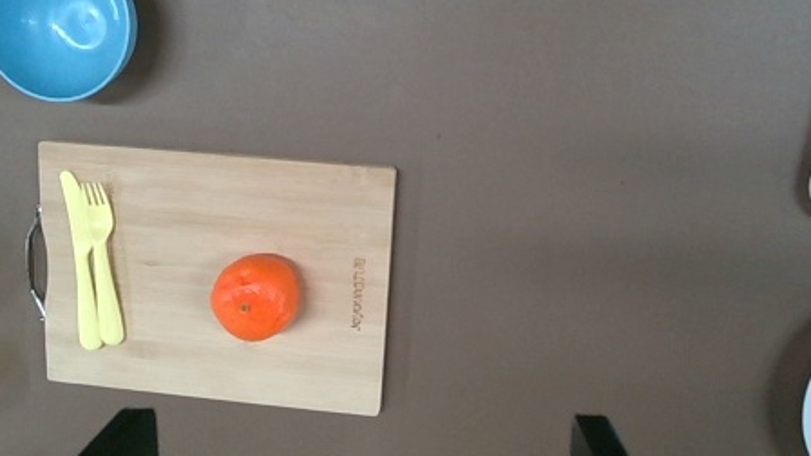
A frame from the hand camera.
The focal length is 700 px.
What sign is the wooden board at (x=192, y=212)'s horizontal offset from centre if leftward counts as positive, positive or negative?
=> positive
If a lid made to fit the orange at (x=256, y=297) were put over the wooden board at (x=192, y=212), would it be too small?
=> yes
